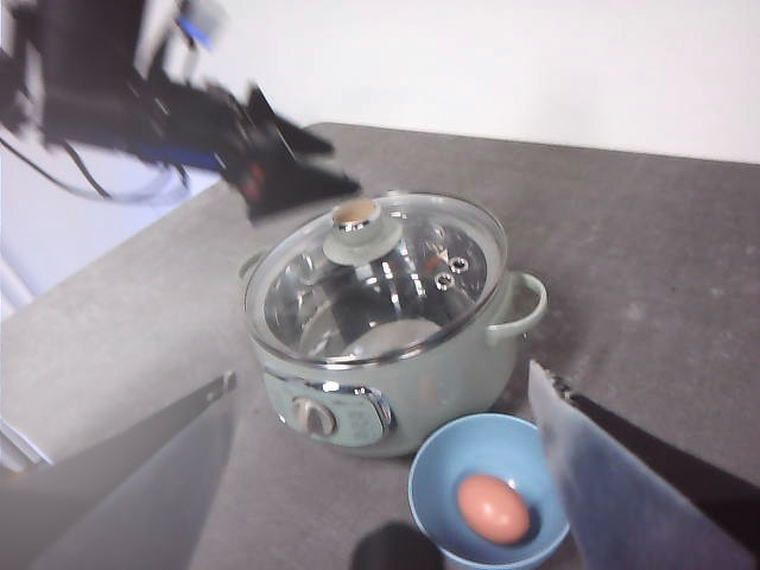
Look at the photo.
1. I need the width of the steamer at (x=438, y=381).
232 mm
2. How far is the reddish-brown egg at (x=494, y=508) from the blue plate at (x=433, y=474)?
53 mm
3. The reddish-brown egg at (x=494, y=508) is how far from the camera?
390 mm
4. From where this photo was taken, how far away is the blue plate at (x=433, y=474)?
419 mm
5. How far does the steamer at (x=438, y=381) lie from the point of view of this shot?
409 mm
